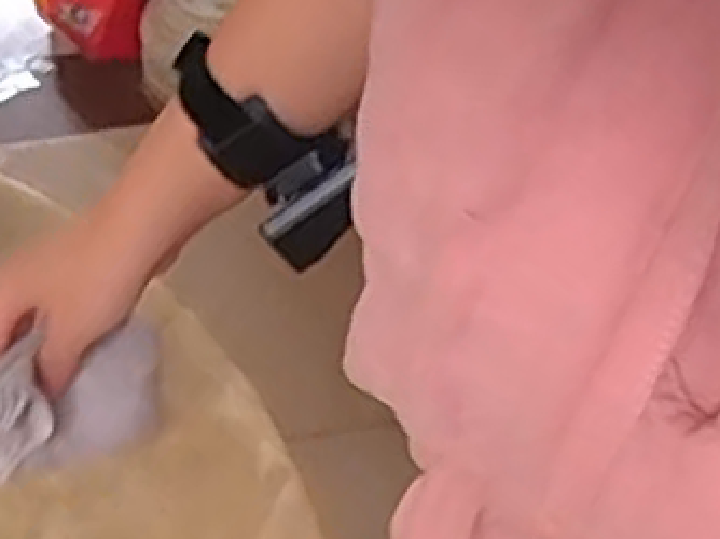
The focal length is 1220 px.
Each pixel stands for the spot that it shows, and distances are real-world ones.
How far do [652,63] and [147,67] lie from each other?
7.016 ft

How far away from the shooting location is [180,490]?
67.0 centimetres

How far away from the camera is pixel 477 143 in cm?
21.7

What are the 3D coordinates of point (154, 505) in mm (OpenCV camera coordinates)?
(-113, 130, 663)

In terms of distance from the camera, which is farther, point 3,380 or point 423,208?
point 3,380

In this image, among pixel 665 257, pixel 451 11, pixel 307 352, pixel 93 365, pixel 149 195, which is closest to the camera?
pixel 665 257

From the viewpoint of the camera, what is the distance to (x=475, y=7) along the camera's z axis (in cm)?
21.2

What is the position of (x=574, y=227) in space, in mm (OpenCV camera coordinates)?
(38, -7, 215)

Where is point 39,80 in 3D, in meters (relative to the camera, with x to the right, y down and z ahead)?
(-0.614, -0.362, 2.330)

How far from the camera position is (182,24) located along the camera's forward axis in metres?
2.26

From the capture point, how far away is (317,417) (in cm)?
161.6

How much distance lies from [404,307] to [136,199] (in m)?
0.30

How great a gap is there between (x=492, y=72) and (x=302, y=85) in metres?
0.29

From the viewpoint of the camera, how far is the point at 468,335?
0.24m

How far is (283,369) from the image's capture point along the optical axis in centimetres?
166.6

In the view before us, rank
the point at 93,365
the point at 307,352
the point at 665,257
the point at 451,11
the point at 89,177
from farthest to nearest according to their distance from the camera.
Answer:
the point at 89,177, the point at 307,352, the point at 93,365, the point at 451,11, the point at 665,257

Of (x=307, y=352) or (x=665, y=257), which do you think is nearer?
(x=665, y=257)

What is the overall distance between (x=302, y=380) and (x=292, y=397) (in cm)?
3.1

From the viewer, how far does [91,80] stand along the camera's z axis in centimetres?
229.0

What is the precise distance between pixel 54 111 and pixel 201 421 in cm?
166.6

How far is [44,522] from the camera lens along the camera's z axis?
65.9 cm

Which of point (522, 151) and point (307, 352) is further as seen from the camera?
point (307, 352)

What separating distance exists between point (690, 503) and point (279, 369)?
146.7 cm
